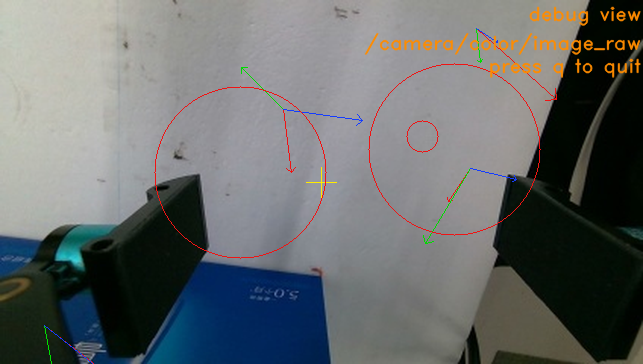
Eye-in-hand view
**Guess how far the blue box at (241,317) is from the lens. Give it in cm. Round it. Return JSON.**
{"estimate_cm": 20}

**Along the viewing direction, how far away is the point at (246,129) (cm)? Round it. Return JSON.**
{"estimate_cm": 23}

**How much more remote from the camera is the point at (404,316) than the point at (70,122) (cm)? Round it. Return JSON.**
{"estimate_cm": 6}

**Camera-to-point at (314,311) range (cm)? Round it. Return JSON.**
{"estimate_cm": 22}

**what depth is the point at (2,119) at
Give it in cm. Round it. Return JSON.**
{"estimate_cm": 21}

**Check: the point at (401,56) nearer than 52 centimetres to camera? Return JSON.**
{"estimate": true}

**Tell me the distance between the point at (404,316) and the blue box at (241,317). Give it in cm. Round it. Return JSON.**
{"estimate_cm": 15}

